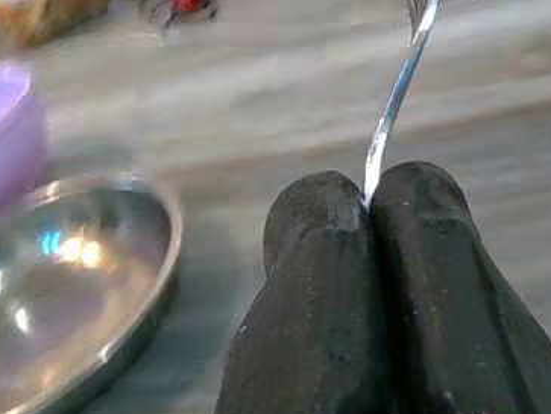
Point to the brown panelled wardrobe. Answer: Not in frame.
Is a steel bowl in the frame? Reply YES or NO. Answer: YES.
